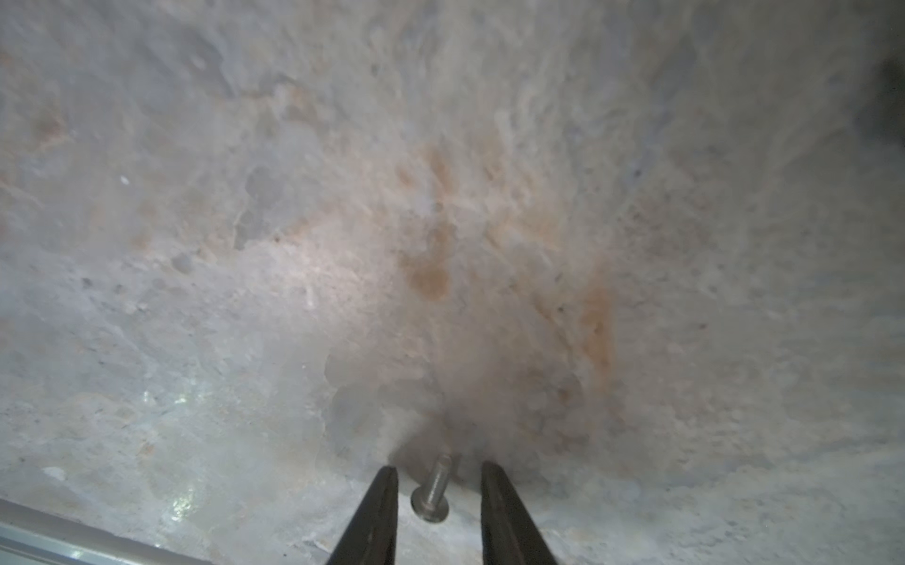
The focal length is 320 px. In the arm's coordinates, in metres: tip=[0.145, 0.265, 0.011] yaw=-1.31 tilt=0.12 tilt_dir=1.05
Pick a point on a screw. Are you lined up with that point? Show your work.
Screw: at (429, 501)
Spot straight below the gripper: (441, 479)
Gap right in the picture ≈ -0.003 m
Gap up in the picture ≈ -0.004 m
Picture right, in the arm's axes = (cos(yaw), sin(yaw)) = (cos(-1.31), sin(-1.31)) = (0.258, -0.966)
Picture up, in the arm's axes = (-sin(yaw), cos(yaw)) = (0.966, 0.258)
Move = gap right × picture right + gap up × picture up = -0.003 × (0.258, -0.966) + (-0.004) × (0.966, 0.258) = (-0.005, 0.002) m
New position = tip + move = (0.145, 0.265) + (-0.005, 0.002) = (0.140, 0.267) m
Distance to move = √((-0.005)² + 0.002²) = 0.005 m
Lined up (within 0.02 m)? 0.005 < 0.02, so yes
